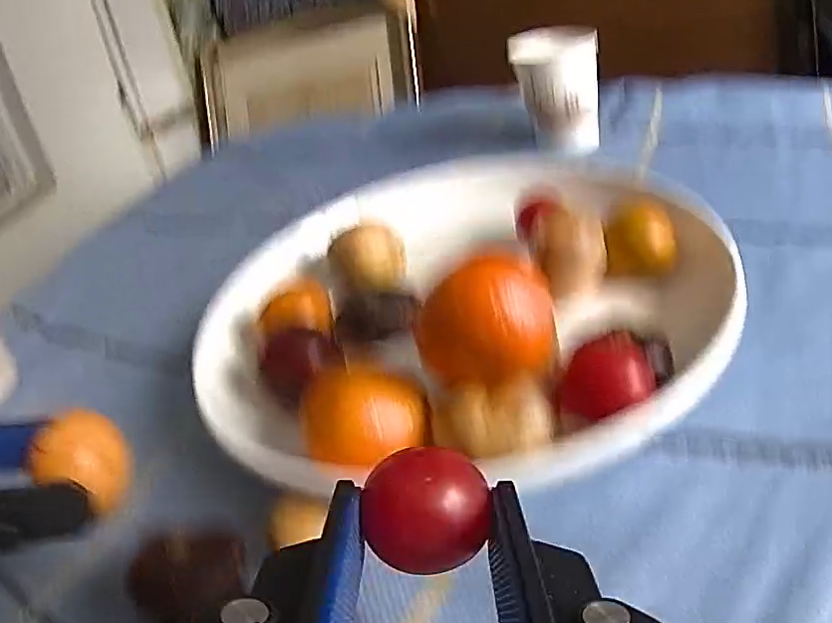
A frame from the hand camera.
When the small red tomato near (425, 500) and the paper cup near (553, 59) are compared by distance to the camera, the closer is the small red tomato.
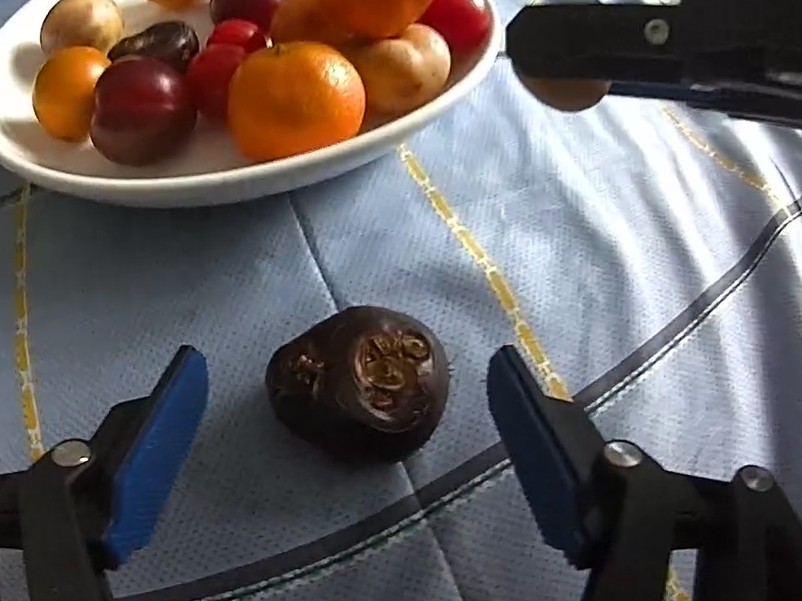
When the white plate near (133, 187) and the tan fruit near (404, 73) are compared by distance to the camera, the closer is the white plate.
